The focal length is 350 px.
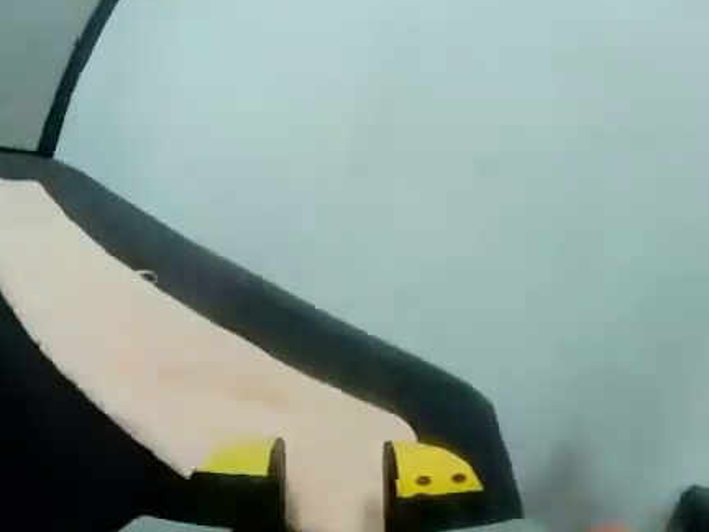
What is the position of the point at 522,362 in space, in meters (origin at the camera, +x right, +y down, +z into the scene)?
(0.260, 0.144, 0.473)

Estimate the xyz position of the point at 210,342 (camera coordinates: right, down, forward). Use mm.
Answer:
(-131, 69, 292)

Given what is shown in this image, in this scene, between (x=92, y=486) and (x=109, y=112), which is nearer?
(x=92, y=486)

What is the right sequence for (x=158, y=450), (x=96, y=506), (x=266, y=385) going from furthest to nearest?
(x=266, y=385) → (x=158, y=450) → (x=96, y=506)

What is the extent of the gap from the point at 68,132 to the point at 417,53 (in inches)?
37.17

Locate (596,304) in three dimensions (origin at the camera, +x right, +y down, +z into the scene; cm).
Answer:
(37.3, 5.4, 43.5)

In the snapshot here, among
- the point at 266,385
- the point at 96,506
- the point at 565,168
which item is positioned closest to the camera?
the point at 96,506

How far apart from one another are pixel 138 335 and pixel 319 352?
207 mm

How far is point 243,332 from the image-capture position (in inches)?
13.98

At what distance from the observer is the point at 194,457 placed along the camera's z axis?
0.544 feet

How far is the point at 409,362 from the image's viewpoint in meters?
0.482

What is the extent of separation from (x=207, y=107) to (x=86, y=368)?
555 millimetres

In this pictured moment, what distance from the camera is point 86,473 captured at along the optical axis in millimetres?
112

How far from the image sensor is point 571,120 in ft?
1.391

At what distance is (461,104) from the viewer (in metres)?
0.468

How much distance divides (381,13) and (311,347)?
549mm

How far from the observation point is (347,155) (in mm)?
519

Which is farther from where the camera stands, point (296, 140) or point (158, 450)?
point (296, 140)

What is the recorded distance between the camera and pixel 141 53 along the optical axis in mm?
606

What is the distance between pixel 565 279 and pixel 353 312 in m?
0.333

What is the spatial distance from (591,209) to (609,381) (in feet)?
0.918

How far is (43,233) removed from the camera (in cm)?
30.1

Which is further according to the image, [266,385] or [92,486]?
[266,385]
